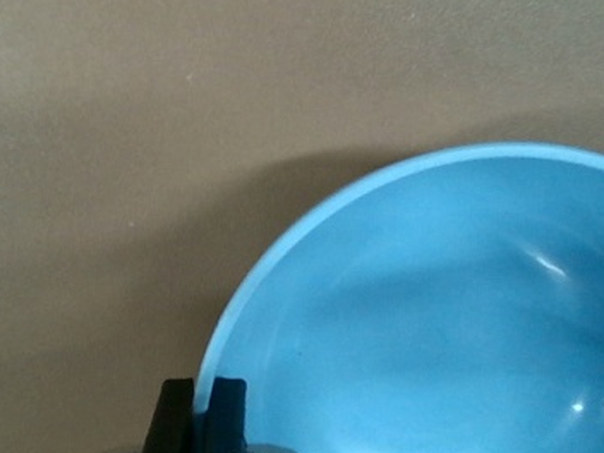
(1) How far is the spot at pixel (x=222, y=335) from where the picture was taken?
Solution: 14.8 centimetres
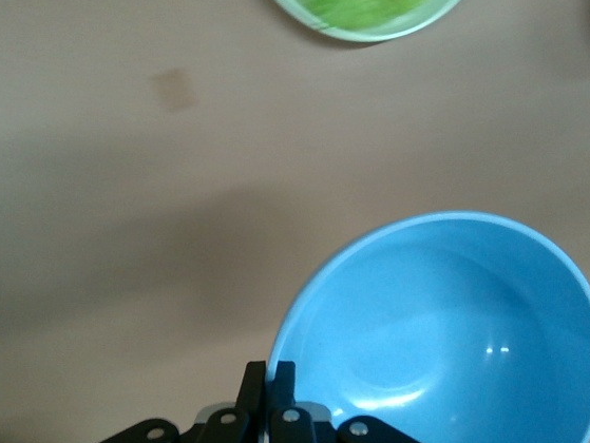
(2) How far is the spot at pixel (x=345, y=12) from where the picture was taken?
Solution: 30.0 centimetres
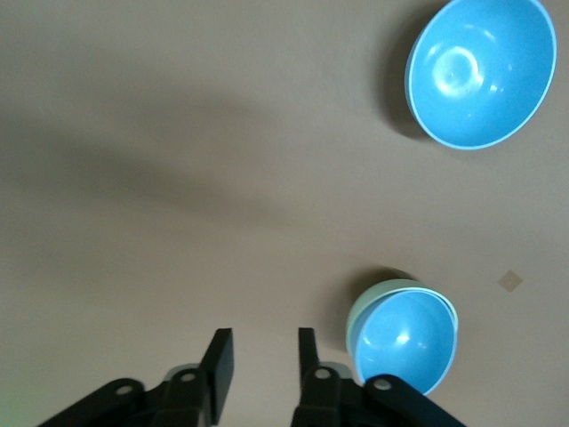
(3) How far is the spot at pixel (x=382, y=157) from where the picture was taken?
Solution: 38.6 centimetres
